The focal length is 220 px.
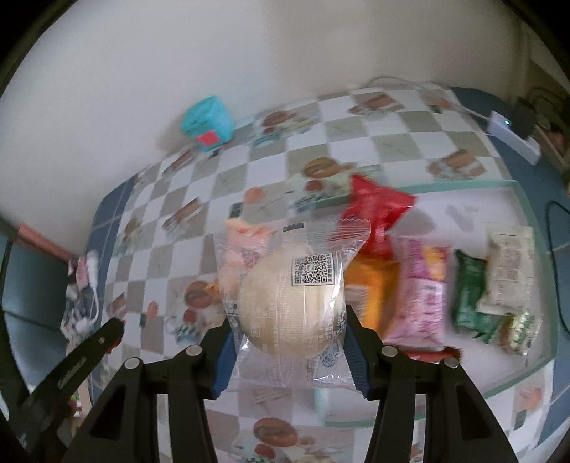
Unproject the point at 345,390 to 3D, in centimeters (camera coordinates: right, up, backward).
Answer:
(5.5, -13.8, -18.0)

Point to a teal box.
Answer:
(206, 119)

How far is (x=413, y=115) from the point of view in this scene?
0.899ft

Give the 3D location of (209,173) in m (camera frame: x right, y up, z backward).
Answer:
(-0.146, 0.143, -0.368)

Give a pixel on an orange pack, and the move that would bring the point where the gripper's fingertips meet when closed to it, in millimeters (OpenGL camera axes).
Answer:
[370, 285], offset (66, 8, -42)

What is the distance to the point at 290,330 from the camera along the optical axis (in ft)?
0.306

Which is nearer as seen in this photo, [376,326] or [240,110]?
[376,326]

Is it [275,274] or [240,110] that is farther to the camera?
[240,110]

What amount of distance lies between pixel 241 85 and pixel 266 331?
0.441 meters

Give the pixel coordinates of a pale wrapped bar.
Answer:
(509,270)

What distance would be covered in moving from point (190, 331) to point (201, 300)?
0.047 m

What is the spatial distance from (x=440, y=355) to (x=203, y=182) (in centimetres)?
42.3

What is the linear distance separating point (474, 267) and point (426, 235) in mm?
68

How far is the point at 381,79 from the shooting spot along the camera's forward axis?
0.306 metres

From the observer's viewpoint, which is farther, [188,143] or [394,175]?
[188,143]

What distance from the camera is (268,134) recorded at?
1.171ft

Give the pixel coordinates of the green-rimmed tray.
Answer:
(524, 199)

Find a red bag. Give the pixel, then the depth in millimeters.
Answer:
(374, 210), 186 millimeters

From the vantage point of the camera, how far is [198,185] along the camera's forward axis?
365 mm

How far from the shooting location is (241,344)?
9.6cm

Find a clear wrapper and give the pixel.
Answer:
[290, 306]

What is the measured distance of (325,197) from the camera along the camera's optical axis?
0.882 ft

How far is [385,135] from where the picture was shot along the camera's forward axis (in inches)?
10.87
